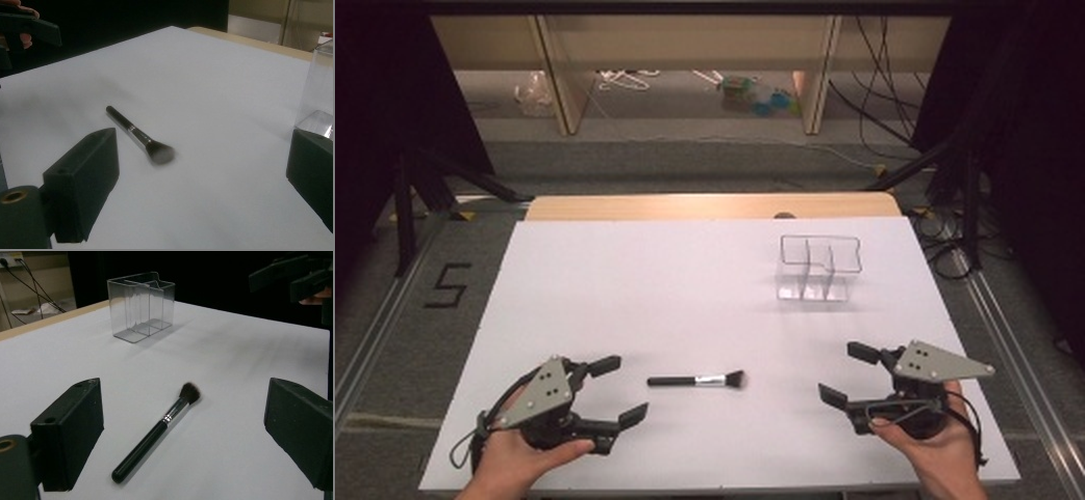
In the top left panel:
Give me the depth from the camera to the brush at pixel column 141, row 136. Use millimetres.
~285 millimetres
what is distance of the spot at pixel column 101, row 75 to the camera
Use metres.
~0.467 metres
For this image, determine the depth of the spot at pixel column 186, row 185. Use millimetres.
~230 millimetres
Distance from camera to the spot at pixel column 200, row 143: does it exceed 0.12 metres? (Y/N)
Y
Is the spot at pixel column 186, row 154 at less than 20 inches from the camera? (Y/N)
Y
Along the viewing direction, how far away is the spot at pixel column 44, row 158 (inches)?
~11.5 inches
